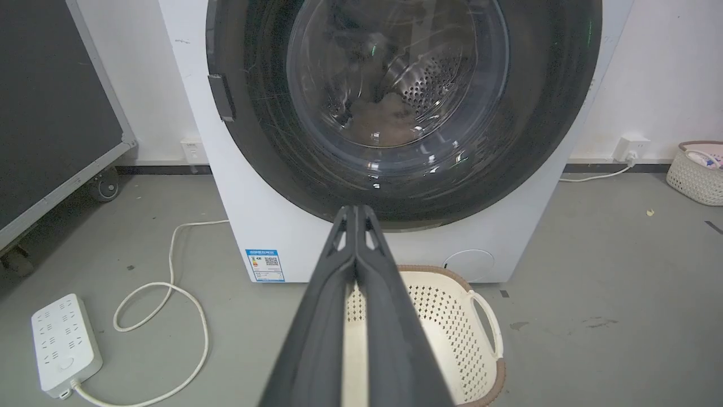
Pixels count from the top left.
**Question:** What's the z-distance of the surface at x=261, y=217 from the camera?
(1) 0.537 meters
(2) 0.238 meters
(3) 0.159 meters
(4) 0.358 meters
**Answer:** (1)

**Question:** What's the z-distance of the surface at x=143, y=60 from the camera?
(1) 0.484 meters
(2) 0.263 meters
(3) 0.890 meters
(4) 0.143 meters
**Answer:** (3)

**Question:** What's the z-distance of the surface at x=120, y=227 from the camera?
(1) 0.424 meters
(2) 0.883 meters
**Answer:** (2)

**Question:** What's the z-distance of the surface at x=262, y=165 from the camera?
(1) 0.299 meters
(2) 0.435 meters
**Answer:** (2)

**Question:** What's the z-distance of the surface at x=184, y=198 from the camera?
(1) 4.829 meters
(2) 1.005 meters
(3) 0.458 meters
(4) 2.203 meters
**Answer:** (2)

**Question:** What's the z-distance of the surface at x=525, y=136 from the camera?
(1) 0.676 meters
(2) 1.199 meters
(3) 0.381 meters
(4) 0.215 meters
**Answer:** (3)

